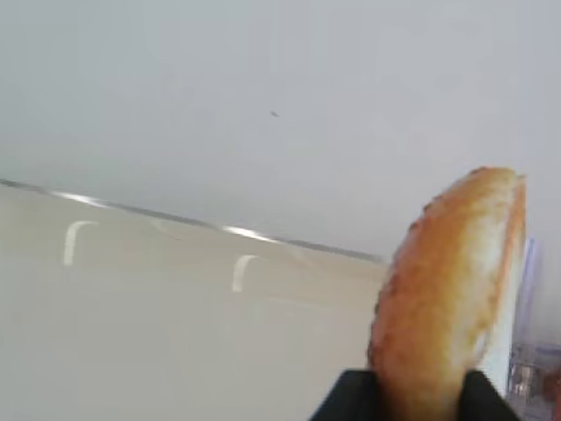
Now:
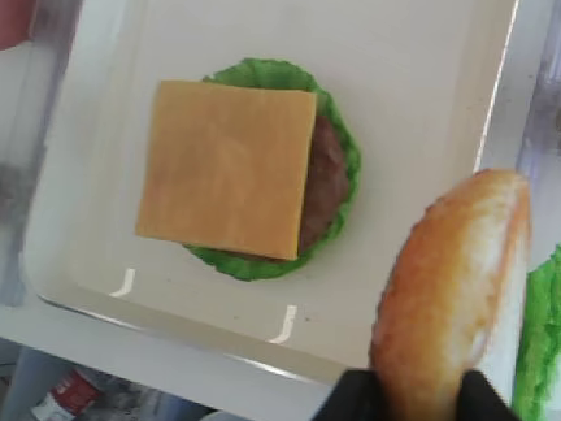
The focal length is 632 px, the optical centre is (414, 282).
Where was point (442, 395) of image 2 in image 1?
moved
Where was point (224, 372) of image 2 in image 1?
out of view
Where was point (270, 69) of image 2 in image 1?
out of view
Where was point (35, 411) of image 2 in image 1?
out of view
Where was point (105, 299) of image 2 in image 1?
out of view
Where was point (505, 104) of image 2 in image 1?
out of view
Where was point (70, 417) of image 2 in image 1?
out of view
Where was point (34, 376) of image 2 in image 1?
out of view
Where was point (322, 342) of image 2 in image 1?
out of view
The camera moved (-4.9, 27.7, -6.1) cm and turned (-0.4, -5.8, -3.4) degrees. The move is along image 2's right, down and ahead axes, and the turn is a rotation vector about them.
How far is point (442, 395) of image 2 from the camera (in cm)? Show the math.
In image 1: it moved, so can't triangulate
Depth ≈ 11.0 cm
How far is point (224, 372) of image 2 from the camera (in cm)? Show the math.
In image 1: out of view, so can't triangulate
Depth ≈ 37.8 cm
